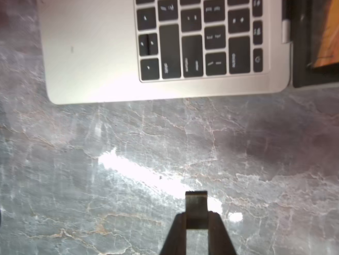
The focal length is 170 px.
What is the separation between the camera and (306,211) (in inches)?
5.26

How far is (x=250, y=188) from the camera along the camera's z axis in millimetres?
145

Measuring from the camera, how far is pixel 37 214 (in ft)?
0.71

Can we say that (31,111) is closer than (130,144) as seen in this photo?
No

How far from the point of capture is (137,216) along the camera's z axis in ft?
0.60

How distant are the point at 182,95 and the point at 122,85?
0.06m

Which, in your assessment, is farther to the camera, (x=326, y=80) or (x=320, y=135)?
(x=320, y=135)

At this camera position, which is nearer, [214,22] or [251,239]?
[214,22]

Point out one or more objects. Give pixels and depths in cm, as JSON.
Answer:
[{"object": "laptop", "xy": [90, 53], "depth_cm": 16.5}]

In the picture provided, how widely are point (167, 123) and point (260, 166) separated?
0.09m

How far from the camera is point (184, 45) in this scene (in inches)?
5.50

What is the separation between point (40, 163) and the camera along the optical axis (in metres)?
0.21

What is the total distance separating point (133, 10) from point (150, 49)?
32 millimetres

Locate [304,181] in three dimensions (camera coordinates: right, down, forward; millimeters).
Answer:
(114, 43, 131)

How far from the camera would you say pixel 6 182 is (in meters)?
0.22

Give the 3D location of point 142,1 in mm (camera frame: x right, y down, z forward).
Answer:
(-22, -96, 146)

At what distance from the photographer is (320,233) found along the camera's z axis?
132 mm

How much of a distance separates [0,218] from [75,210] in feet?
0.33
